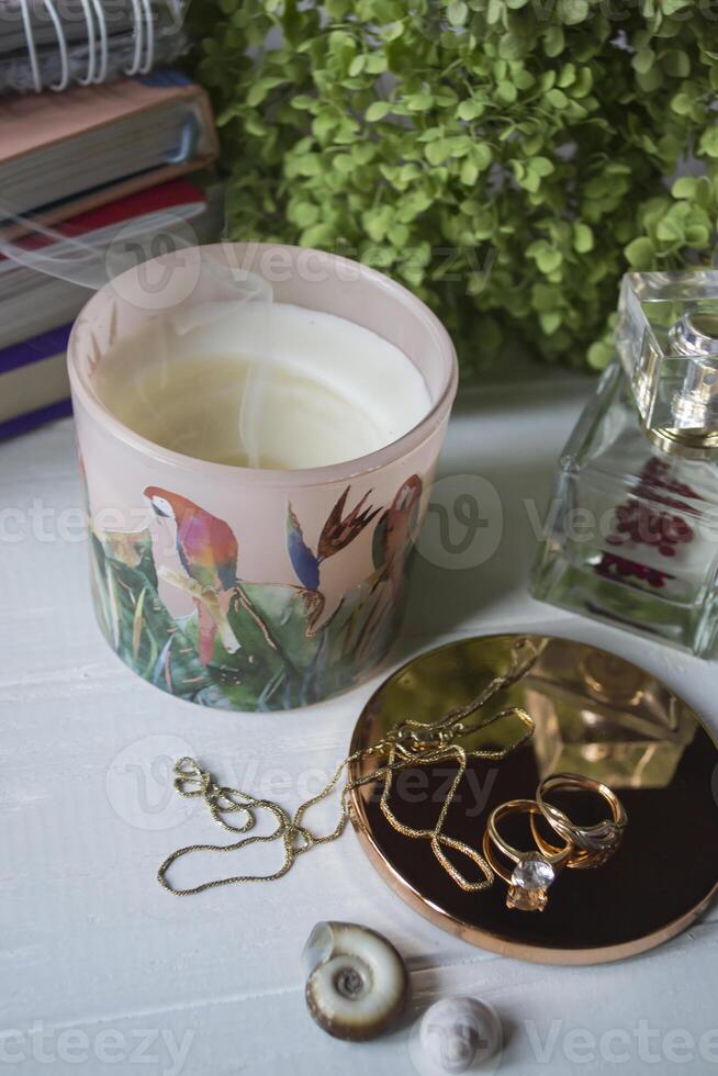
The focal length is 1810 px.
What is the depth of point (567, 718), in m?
0.45
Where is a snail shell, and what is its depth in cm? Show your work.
Location: (352, 981)
Edge pixels: (331, 922), (374, 1037)
Span in pixels = sqrt((374 - 331)^2 + (1037 - 922)^2) = 123 px
Real span ≈ 2.7 cm
Depth = focal length * real span / span in pixels = 1810 * 2.7 / 123 = 39.7 cm
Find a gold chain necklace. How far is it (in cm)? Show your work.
Location: (397, 759)
Edge pixels: (157, 874), (533, 729)
Span in pixels = sqrt((533 - 157)^2 + (874 - 729)^2) = 403 px
Real span ≈ 9.7 cm
Depth = focal length * real span / span in pixels = 1810 * 9.7 / 403 = 43.6 cm
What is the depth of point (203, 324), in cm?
47.4
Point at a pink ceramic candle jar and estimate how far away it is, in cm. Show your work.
Location: (240, 527)
Edge pixels: (240, 708), (267, 247)
Span in pixels = sqrt((267 - 240)^2 + (708 - 247)^2) = 462 px
Real span ≈ 10.9 cm
Depth = focal length * real span / span in pixels = 1810 * 10.9 / 462 = 42.7 cm
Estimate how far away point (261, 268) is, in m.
0.47
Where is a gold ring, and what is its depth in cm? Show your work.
Location: (525, 862)
Edge pixels: (503, 804), (540, 910)
Span in pixels = sqrt((540 - 503)^2 + (910 - 804)^2) = 112 px
Real span ≈ 2.6 cm
Depth = focal length * real span / span in pixels = 1810 * 2.6 / 112 = 42.0 cm
